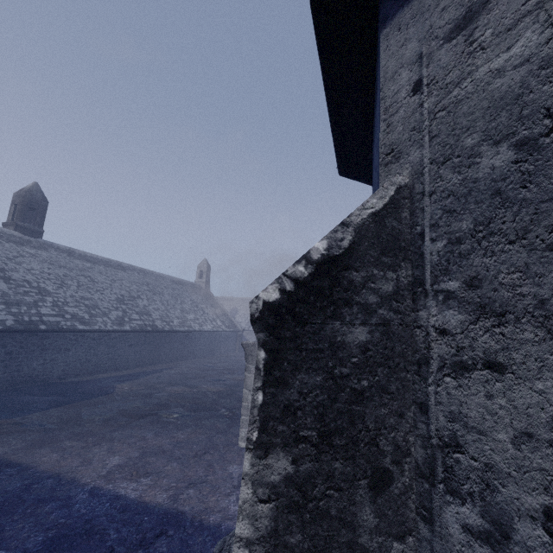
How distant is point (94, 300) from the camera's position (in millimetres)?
20047

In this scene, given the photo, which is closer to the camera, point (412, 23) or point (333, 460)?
point (333, 460)

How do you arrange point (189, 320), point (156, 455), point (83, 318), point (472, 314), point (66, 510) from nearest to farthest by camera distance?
1. point (472, 314)
2. point (66, 510)
3. point (156, 455)
4. point (83, 318)
5. point (189, 320)

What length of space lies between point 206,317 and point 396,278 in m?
32.9

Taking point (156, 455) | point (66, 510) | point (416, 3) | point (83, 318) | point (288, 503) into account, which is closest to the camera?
point (288, 503)

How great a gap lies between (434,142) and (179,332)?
26.9 meters

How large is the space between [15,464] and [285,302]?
31.8ft

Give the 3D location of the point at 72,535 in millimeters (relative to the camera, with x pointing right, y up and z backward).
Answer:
(-3661, -4636, -4953)

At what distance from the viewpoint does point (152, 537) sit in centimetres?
504

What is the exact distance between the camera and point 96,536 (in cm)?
497

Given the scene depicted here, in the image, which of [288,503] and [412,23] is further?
[412,23]

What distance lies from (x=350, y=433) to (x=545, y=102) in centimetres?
215

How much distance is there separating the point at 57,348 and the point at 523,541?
20.0 meters

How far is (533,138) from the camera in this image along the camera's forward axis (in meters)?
1.47

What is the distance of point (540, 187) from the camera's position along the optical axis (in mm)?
1417

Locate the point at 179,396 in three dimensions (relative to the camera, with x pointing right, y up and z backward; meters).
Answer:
(-5.05, -6.21, -14.35)

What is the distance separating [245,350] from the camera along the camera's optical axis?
9461 millimetres

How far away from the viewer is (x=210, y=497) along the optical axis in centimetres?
629

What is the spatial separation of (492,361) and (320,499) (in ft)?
4.24

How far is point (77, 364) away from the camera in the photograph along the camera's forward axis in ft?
55.1

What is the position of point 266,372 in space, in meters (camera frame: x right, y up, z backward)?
(-0.07, -0.63, -1.82)

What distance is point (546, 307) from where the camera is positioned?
133 centimetres

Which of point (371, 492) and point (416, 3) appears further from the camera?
point (416, 3)
